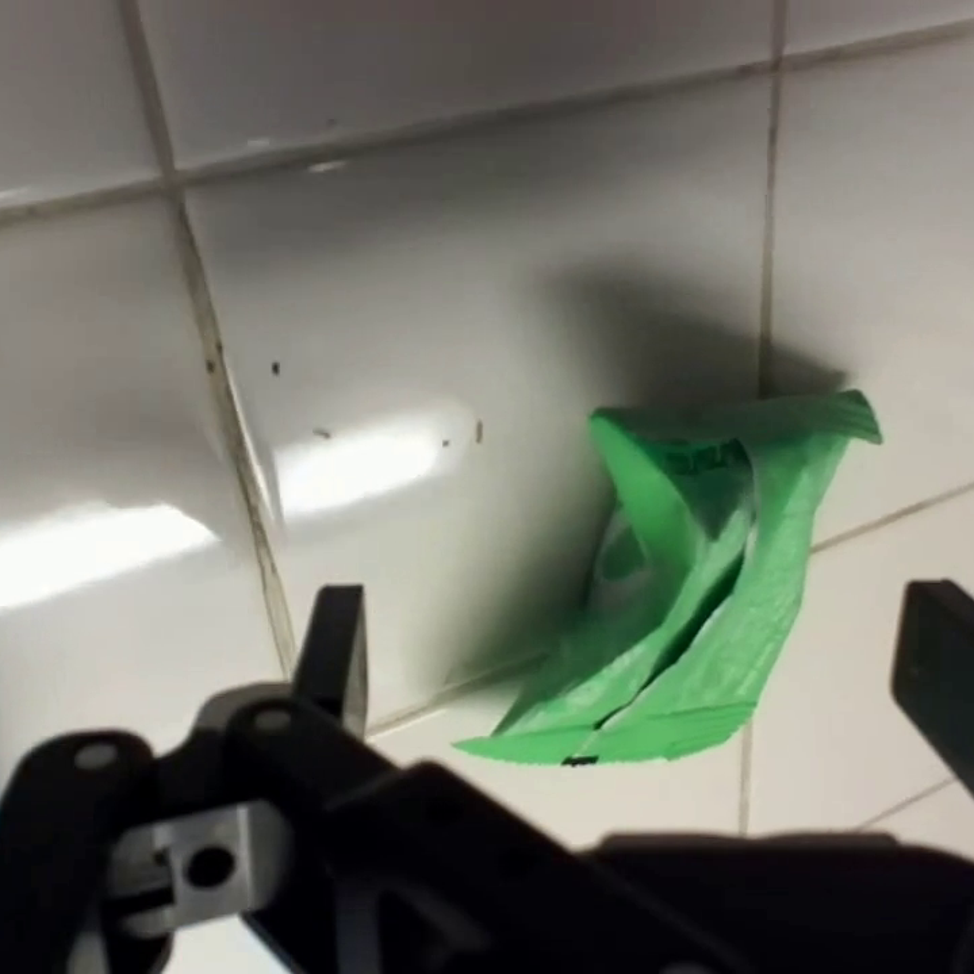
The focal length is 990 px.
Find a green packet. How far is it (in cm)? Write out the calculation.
Position in the image: (643, 687)
Edges: (599, 760), (745, 405)
Apparent span = √((745 − 599)² + (760 − 405)²) = 384 px
True span ≈ 7.8 cm
Depth = focal length × true span ÷ apparent span = 990 × 7.8 ÷ 384 = 20.1 cm
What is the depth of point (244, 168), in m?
0.147
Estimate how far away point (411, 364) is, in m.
0.172
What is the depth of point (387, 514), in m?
0.183
